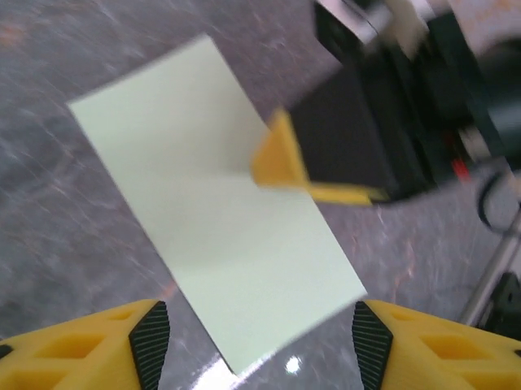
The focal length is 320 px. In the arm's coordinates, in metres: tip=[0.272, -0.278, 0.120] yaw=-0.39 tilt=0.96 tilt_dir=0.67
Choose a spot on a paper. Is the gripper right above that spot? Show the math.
Paper: at (254, 256)
Going straight down, the gripper lands at: (152, 313)
Gap right in the picture: about 0.065 m
Gap up in the picture: about 0.036 m
Picture right, in the arm's axes = (cos(yaw), sin(yaw)) = (cos(-0.39), sin(-0.39)) = (0.925, -0.380)
Picture up, in the arm's axes = (-sin(yaw), cos(yaw)) = (0.380, 0.925)
Move = gap right * picture right + gap up * picture up = 0.065 * (0.925, -0.380) + 0.036 * (0.380, 0.925) = (0.074, 0.009) m
New position = tip + move = (0.272, -0.278) + (0.074, 0.009) = (0.346, -0.269) m
Distance to move = sqrt(0.074^2 + 0.009^2) = 0.075 m
Lined up (within 0.02 m)? 0.075 >= 0.02, so no
